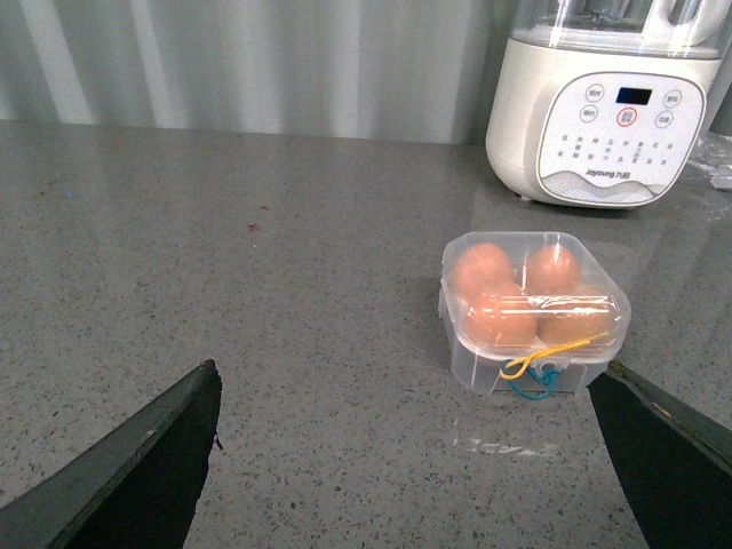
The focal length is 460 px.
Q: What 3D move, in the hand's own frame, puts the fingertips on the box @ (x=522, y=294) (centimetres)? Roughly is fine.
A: 8 cm right / 6 cm down / 14 cm forward
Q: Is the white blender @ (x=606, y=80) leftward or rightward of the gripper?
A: right
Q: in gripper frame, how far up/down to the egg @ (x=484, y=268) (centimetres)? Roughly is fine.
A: 7 cm down
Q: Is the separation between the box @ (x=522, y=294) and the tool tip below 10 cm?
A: nope
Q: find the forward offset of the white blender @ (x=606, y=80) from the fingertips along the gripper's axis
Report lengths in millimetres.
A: approx. 381 mm
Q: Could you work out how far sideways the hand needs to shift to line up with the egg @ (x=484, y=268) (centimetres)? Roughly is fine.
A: 7 cm right
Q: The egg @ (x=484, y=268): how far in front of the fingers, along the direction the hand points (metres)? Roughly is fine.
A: approx. 0.18 m
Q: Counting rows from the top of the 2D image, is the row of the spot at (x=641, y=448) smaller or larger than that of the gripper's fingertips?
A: larger
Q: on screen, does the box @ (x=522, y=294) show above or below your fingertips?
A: above
